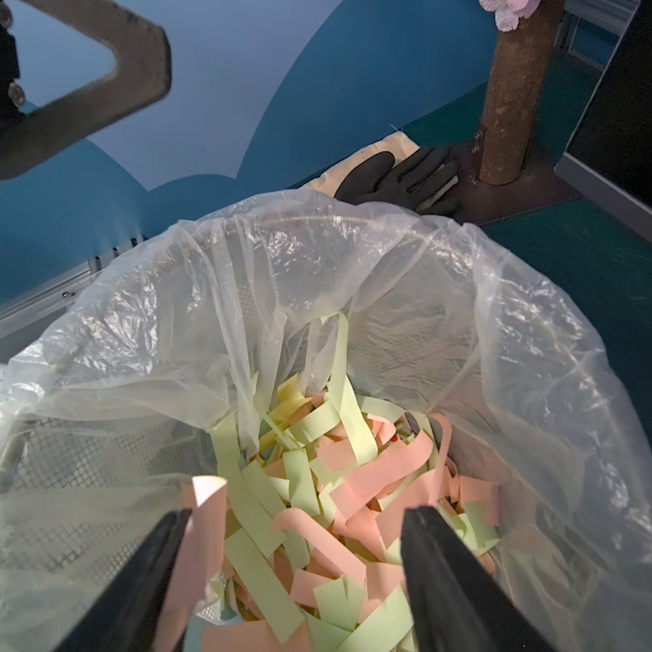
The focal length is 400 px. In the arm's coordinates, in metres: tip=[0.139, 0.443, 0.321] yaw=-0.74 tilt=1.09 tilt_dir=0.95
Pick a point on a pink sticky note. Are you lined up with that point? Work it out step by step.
Pink sticky note: pixel (208, 523)
Going straight down, the gripper lands at: (361, 580)
Gap right in the picture ≈ -0.020 m
Gap up in the picture ≈ 0.002 m
Picture right, in the arm's axes = (cos(yaw), sin(yaw)) = (cos(-0.74), sin(-0.74)) = (0.738, -0.674)
Picture up, in the arm's axes = (-sin(yaw), cos(yaw)) = (0.674, 0.738)
Move = gap right * picture right + gap up * picture up = -0.020 * (0.738, -0.674) + 0.002 * (0.674, 0.738) = (-0.013, 0.015) m
Goal = tip + move = (0.139, 0.443) + (-0.013, 0.015) = (0.126, 0.458) m
Distance to move = sqrt((-0.013)^2 + 0.015^2) = 0.01985 m
Lined up (within 0.02 m)? 0.01985 < 0.02, so yes
